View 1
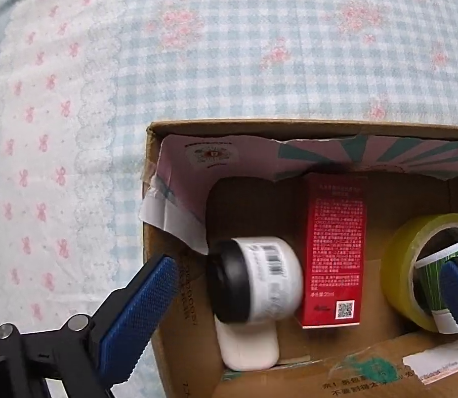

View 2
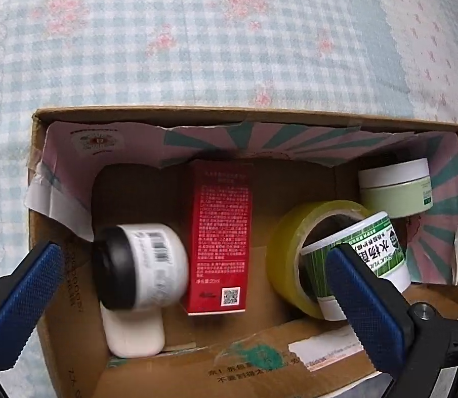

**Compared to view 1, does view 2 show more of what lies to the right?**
yes

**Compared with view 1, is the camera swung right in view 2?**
yes

